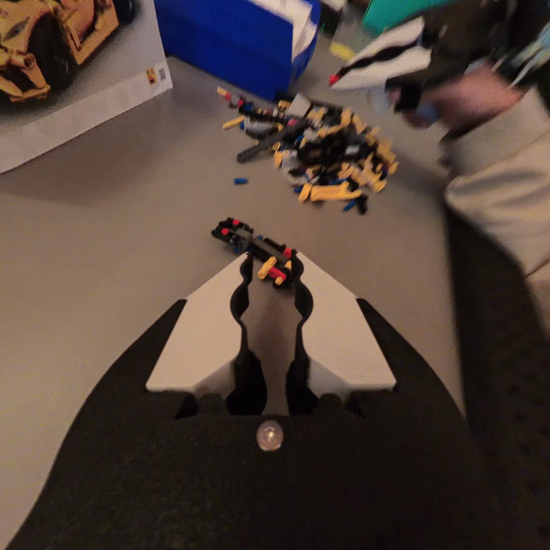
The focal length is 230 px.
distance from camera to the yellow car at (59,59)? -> 19.9 centimetres
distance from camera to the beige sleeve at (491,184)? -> 29.0 centimetres
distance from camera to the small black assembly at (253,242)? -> 21.0 centimetres
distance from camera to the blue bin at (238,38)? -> 33.0 centimetres
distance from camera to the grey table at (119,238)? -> 19.1 centimetres
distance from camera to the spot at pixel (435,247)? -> 31.0 centimetres
